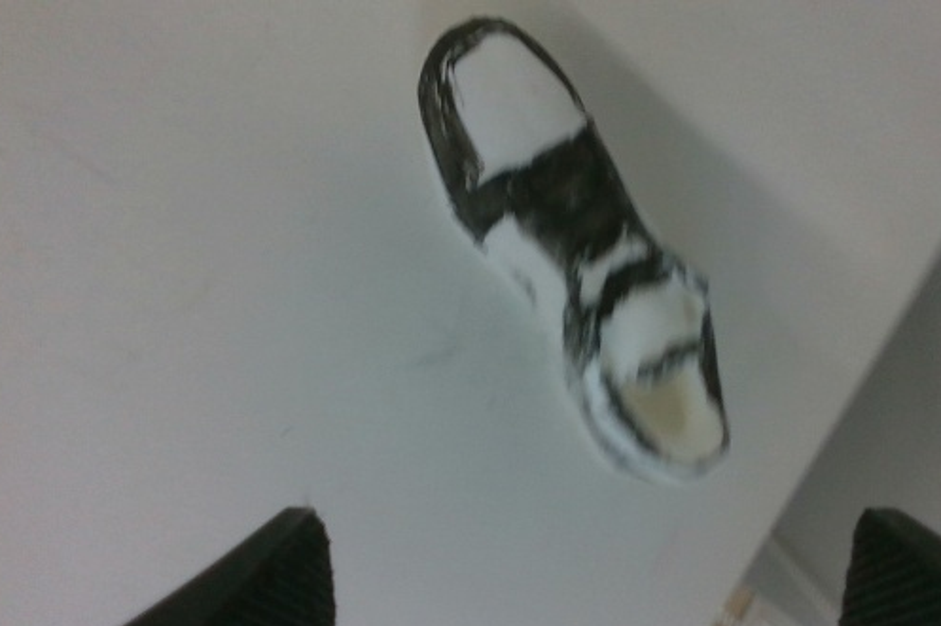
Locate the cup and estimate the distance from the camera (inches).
The camera can't see the cup from here.
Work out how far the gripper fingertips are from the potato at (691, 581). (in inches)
This image doesn't seem to have a potato in it.
